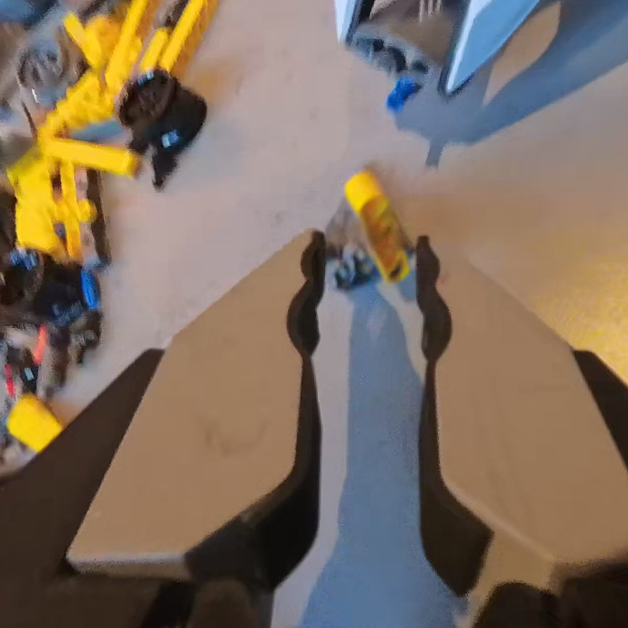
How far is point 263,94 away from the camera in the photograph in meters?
0.225

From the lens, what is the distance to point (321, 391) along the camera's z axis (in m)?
0.172

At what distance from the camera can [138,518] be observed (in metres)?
0.072

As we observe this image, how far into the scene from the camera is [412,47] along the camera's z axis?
0.472 ft

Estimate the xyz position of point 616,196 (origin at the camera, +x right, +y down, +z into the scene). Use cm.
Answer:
(8.0, -3.1, 13.8)

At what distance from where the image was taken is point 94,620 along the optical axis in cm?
6.2

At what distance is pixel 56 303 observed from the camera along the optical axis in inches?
9.60

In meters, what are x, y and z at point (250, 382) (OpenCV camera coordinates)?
(-0.009, 0.011, 0.089)

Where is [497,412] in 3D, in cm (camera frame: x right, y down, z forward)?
(2.7, 1.4, 8.0)

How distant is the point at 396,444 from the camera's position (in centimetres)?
15.4

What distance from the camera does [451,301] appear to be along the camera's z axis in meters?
0.104

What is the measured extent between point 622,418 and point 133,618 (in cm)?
6.7

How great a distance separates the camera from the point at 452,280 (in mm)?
110
